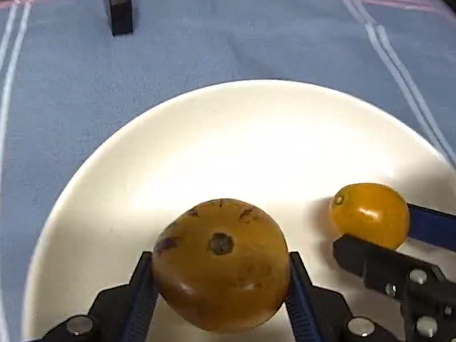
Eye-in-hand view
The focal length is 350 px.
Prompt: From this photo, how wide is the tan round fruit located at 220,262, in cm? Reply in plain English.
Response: The real width of the tan round fruit located at 220,262 is roughly 4.4 cm.

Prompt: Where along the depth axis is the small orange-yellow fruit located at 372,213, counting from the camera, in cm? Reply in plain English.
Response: The small orange-yellow fruit located at 372,213 appears at a camera distance of 15.5 cm.

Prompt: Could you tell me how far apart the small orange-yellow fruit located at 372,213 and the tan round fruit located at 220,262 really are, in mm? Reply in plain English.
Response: The actual distance between the small orange-yellow fruit located at 372,213 and the tan round fruit located at 220,262 is close to 90 mm.

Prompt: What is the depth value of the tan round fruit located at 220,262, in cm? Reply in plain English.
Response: From the viewpoint of this photo, the tan round fruit located at 220,262 is 10.3 cm away.

